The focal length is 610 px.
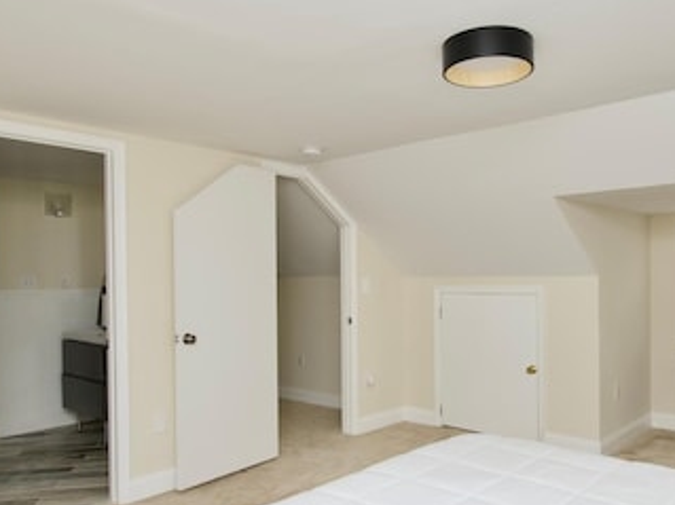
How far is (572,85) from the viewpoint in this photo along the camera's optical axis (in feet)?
9.10

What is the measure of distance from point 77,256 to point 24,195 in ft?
2.17

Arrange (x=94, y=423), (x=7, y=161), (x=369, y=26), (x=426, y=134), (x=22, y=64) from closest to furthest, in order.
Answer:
(x=369, y=26) < (x=22, y=64) < (x=426, y=134) < (x=7, y=161) < (x=94, y=423)

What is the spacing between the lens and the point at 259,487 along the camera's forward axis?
12.7 ft

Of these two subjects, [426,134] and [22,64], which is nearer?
[22,64]

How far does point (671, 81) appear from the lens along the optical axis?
2673mm

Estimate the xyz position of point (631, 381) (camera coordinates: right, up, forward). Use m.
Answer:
(2.32, -1.02, 4.65)

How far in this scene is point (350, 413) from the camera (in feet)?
16.6

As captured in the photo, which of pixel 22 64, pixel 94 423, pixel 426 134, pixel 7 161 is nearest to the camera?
pixel 22 64

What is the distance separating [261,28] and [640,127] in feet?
6.68

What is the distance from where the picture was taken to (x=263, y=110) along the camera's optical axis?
325cm

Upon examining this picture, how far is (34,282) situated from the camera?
5407mm

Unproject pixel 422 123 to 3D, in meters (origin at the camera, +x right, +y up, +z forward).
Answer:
(0.49, 0.73, 3.47)

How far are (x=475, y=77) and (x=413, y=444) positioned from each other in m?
3.20

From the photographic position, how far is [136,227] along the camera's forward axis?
150 inches

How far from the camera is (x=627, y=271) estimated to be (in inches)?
181

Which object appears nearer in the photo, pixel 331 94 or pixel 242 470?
pixel 331 94

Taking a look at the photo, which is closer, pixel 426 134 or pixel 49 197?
pixel 426 134

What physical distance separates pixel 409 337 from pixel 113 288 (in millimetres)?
2686

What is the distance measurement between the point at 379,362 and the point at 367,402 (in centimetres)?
36

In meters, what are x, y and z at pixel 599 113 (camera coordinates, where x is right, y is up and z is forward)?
(1.37, 0.73, 3.11)

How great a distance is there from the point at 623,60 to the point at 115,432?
3330 mm

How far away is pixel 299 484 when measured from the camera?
12.7 feet
